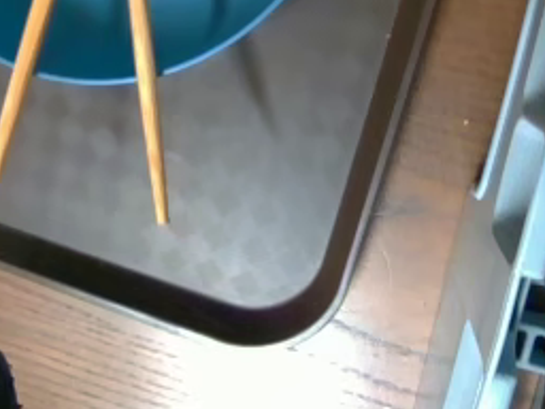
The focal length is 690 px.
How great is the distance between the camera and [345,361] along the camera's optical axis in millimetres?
316

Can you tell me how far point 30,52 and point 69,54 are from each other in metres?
0.023

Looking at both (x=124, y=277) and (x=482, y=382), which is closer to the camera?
(x=482, y=382)

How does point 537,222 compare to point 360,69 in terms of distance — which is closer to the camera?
point 537,222

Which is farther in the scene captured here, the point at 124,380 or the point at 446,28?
the point at 124,380

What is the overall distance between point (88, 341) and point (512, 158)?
22.3 cm

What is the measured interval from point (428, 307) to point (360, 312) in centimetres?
2.9

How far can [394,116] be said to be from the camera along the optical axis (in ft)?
0.892

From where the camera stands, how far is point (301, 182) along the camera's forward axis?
297 millimetres

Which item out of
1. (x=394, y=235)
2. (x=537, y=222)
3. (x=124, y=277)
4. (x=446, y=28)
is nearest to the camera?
(x=537, y=222)

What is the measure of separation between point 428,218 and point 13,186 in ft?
0.634

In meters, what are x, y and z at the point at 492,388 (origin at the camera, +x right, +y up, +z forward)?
(0.061, -0.051, 0.197)

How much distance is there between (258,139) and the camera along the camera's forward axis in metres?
0.297

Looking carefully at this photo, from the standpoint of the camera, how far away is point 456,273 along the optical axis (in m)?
0.274

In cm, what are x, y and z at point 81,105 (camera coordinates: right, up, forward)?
(-8.7, 4.5, 31.1)

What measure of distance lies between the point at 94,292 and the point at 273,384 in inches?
3.69

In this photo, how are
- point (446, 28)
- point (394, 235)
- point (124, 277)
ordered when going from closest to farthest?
1. point (446, 28)
2. point (394, 235)
3. point (124, 277)

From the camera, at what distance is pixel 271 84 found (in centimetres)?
28.9

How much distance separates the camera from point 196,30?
10.77 inches

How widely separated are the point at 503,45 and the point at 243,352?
0.170 metres

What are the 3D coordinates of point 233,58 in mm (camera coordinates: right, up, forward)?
(-17, 62, 290)

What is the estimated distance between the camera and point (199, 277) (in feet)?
1.046

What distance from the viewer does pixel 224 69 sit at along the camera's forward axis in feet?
0.958
